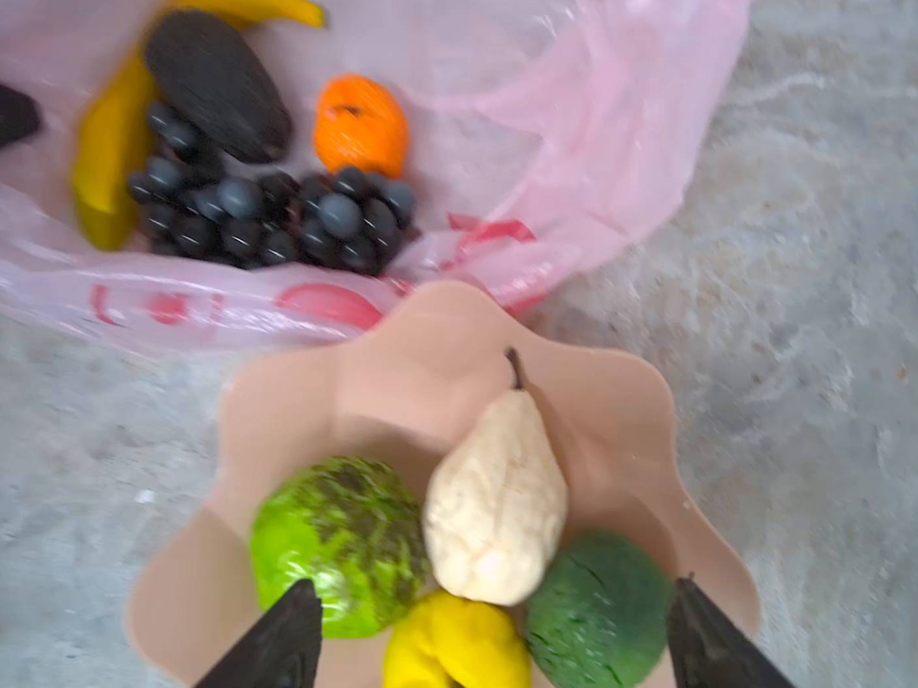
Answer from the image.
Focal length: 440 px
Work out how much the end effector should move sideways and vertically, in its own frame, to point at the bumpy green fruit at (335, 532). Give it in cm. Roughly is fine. 6 cm left / 5 cm down
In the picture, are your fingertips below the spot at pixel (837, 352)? yes
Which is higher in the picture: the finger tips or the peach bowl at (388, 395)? the peach bowl at (388, 395)
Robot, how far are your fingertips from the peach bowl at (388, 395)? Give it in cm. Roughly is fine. approximately 15 cm
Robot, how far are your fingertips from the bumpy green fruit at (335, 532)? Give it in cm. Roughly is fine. approximately 10 cm
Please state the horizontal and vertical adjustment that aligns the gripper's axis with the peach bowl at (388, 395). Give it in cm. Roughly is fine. 5 cm left / 3 cm down
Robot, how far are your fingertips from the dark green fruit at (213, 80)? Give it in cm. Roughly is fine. approximately 28 cm
